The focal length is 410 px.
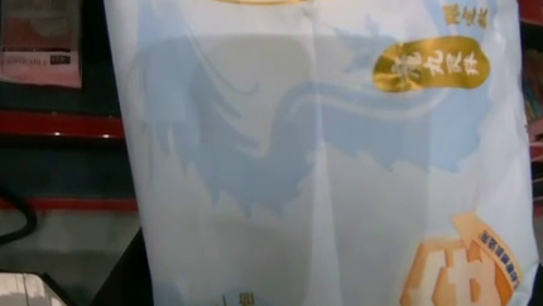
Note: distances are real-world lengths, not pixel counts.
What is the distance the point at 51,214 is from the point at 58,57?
548mm

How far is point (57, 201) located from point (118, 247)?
18.5 cm

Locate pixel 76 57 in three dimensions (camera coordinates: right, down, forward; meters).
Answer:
(-0.303, -0.147, 0.648)

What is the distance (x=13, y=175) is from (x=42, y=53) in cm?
47.1

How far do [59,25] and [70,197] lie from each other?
48.5 centimetres

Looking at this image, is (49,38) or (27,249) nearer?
(49,38)

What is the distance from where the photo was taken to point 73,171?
1.01 meters

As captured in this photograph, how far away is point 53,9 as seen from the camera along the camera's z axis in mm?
666

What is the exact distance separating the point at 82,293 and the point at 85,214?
7.80 inches

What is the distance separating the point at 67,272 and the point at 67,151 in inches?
11.92

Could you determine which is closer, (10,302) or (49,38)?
(49,38)

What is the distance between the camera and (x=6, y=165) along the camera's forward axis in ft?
3.20

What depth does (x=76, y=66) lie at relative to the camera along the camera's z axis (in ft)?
2.12

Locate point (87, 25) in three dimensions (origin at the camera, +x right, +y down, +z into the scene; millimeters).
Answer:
(-306, -210, 696)

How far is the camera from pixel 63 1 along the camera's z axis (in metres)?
0.67

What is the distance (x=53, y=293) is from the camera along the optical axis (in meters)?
0.83

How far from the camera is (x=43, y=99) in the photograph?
25.61 inches

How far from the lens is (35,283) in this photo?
0.84m

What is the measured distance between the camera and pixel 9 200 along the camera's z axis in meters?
0.97

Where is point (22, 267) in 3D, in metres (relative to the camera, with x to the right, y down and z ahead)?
(-0.609, 0.280, 1.000)
